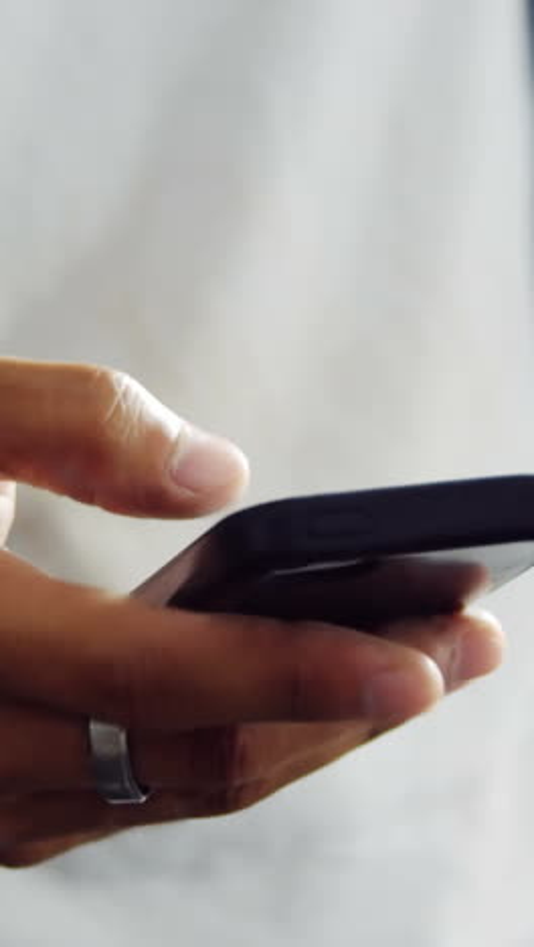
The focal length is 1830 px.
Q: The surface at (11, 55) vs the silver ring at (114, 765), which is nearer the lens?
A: the silver ring at (114, 765)
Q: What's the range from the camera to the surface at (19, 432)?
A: 332 mm
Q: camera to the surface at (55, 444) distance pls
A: 330 mm
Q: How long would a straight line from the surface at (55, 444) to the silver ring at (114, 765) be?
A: 65 mm
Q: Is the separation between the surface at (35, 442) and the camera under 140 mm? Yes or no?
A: no
